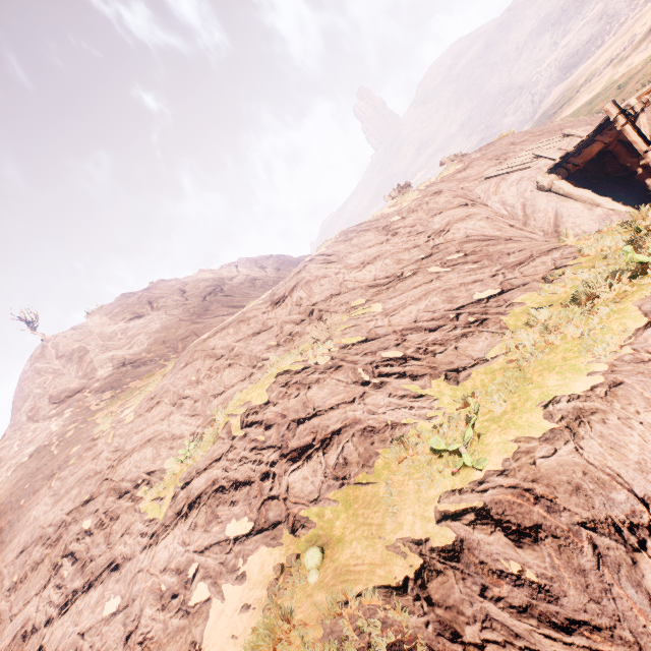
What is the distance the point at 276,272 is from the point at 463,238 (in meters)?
34.5

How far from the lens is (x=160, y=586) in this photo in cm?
538

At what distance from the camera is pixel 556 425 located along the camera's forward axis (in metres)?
3.59

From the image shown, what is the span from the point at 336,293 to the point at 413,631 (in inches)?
349

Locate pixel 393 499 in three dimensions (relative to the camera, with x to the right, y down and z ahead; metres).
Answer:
(0.86, 2.23, 4.16)

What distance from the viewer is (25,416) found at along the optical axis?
77.5 ft

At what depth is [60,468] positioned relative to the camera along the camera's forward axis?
12.5 m

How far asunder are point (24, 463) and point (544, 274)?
2282cm

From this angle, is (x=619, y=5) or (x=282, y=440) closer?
(x=282, y=440)

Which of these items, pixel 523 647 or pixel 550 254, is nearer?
pixel 523 647

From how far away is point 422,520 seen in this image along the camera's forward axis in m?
3.61

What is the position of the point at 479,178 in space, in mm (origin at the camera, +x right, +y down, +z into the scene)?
(6362, -6068, 13438)

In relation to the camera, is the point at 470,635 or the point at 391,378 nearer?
the point at 470,635

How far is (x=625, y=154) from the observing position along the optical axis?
40.8ft

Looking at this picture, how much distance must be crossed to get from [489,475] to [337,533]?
2.12 meters

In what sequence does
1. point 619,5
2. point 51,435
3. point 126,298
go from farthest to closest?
point 619,5 > point 126,298 > point 51,435

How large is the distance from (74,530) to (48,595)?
4.69 ft

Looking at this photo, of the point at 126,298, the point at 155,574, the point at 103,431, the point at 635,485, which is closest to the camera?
the point at 635,485

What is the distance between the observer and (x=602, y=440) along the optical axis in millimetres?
3307

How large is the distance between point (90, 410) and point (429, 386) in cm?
1952

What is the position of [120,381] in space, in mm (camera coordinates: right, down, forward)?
(-13066, 3599, 20750)

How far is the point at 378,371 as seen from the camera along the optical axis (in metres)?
6.66

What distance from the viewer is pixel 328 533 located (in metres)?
4.39
